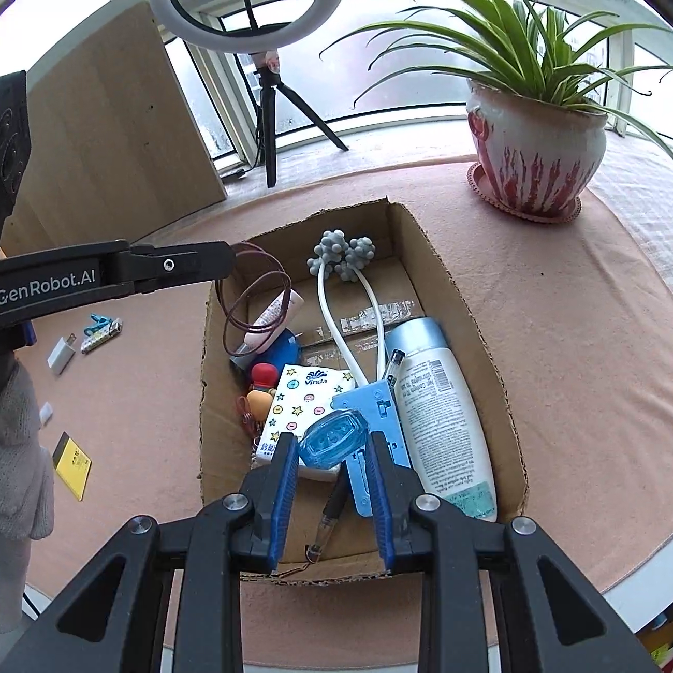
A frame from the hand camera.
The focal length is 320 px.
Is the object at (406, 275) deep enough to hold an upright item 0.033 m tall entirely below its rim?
yes

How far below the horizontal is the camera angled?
54 degrees

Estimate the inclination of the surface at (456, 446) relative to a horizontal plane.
6 degrees

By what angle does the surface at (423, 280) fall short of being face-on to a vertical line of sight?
80 degrees

